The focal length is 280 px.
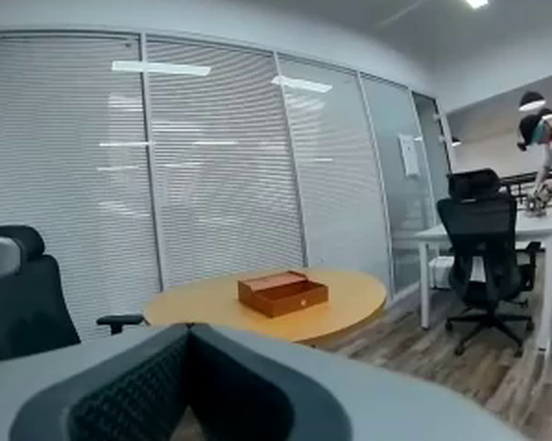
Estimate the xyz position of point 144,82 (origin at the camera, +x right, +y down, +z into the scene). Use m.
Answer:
(-0.795, -0.882, 1.492)

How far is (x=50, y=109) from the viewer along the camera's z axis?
1164 millimetres

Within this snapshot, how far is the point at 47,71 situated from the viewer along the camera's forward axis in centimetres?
113.6

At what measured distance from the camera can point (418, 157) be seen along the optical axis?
3.274m

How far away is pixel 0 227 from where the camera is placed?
86.7 cm

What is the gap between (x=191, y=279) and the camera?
164.7 centimetres

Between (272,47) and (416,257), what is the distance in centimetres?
264.3

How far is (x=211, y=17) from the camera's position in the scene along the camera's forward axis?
1795 mm

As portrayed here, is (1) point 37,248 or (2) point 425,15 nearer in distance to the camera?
(1) point 37,248

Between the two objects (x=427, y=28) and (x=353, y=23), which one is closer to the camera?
(x=353, y=23)

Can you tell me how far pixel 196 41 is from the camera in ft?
5.587

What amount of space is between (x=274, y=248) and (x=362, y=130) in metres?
1.523

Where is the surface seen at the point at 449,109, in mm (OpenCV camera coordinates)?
(2656, -1552, 3880)

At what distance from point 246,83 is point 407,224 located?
2227 mm

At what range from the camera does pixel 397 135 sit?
3.054 m

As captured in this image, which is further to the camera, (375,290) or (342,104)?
(342,104)

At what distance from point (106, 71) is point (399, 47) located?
367.6 centimetres

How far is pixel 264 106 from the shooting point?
6.639 ft

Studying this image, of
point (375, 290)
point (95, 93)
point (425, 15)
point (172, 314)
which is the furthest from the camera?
point (425, 15)

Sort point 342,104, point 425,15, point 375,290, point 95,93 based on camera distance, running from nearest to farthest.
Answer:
1. point 375,290
2. point 95,93
3. point 342,104
4. point 425,15

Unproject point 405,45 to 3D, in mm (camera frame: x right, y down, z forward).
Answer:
(1915, -2338, 3470)

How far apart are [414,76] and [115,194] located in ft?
12.955

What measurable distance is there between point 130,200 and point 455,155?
4380 mm
